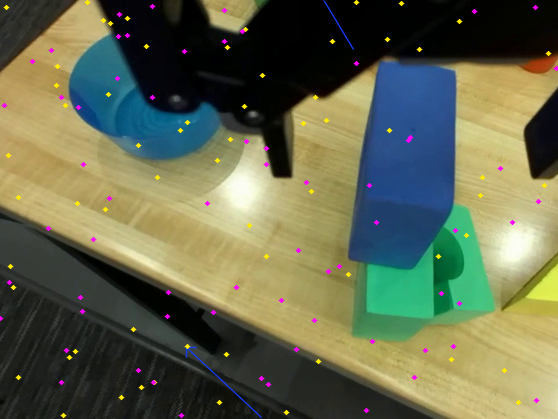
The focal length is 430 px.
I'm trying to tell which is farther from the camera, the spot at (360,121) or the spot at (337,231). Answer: the spot at (360,121)
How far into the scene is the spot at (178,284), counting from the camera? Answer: approx. 38.0 cm
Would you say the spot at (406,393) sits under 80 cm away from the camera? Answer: yes
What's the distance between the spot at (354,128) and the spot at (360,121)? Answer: approx. 1.3 cm
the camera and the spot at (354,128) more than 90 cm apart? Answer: no
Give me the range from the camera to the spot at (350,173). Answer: approx. 42.7 cm
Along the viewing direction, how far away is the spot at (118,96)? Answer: approx. 45.2 cm
